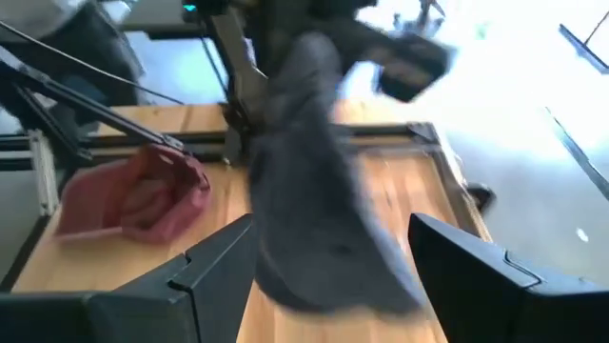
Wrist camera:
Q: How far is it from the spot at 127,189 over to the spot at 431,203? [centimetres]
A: Around 56.2 centimetres
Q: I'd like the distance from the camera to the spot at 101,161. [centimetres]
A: Around 62.0 centimetres
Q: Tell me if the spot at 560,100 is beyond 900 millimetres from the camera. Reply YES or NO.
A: YES
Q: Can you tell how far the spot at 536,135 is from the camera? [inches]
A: Around 74.5 inches
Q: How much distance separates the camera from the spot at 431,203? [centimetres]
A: Around 56.6 centimetres
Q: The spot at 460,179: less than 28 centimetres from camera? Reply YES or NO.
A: NO
